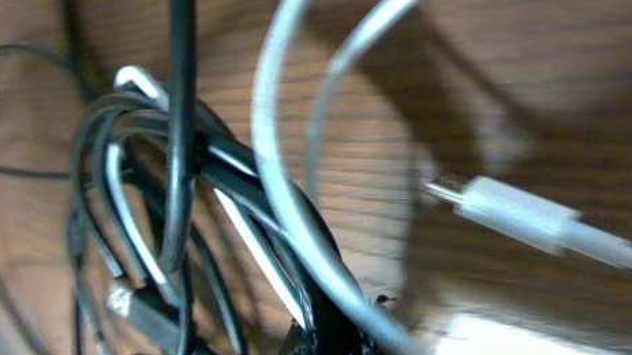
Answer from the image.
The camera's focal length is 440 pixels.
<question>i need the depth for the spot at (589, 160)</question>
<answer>I'd estimate 0.082 metres.</answer>
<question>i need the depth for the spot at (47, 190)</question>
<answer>I'd estimate 0.237 metres.</answer>
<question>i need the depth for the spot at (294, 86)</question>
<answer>I'd estimate 0.122 metres.</answer>
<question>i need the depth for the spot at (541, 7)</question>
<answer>I'd estimate 0.083 metres.</answer>
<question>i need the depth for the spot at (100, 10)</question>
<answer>I'd estimate 0.174 metres.</answer>
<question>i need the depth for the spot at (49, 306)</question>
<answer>I'd estimate 0.268 metres.</answer>
